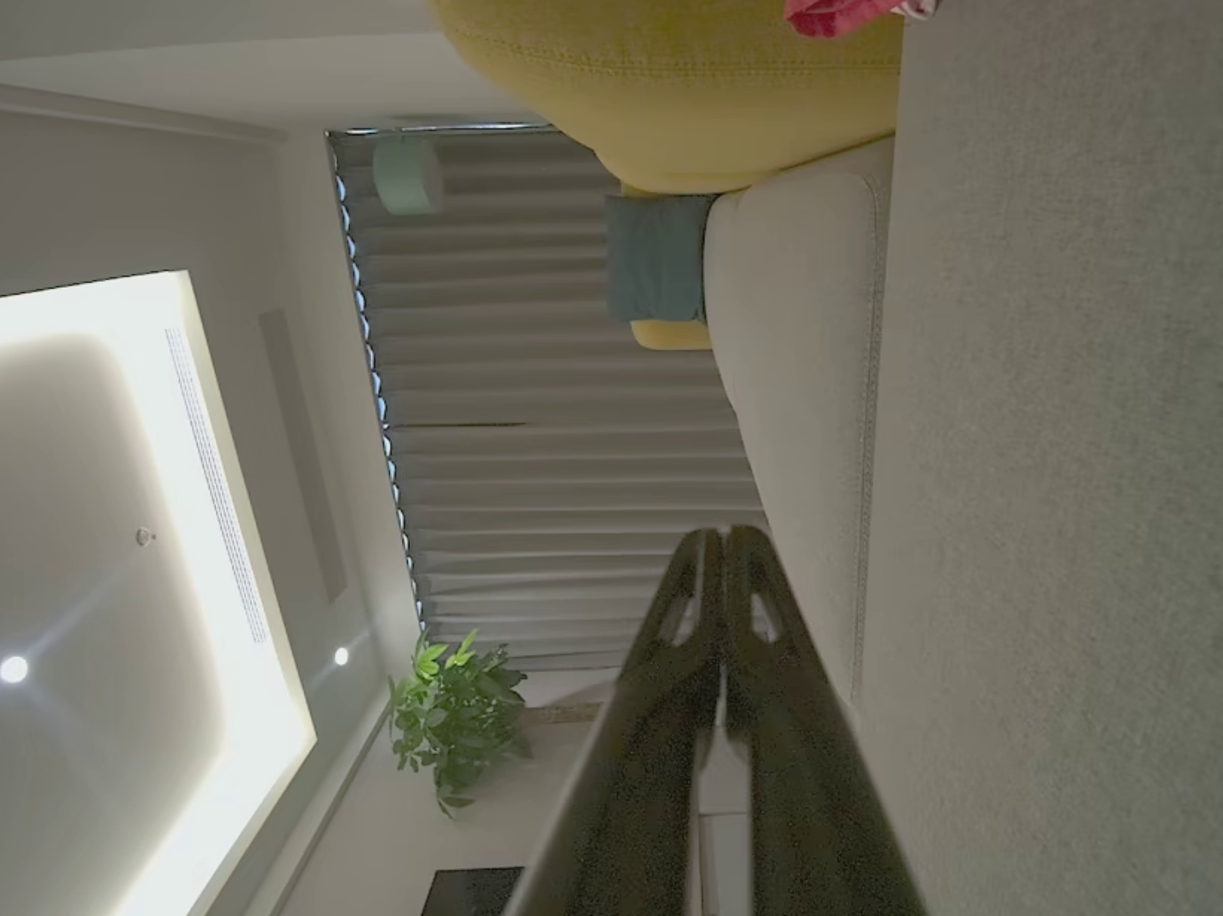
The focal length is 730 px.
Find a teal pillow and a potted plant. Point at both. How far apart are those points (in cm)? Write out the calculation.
Teal pillow: at (653, 227), depth: about 271.2 cm
Potted plant: at (455, 699), depth: about 350.6 cm
Difference across the image: about 222.2 cm
Depth difference = 350.6 - 271.2 = 79.4 cm
Total distance = sqrt(difference across the image^2 + depth difference^2) = sqrt(222.2^2 + 79.4^2) = 236.0 cm
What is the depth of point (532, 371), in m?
3.86
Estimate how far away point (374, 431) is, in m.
3.91
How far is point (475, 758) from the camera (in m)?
3.55
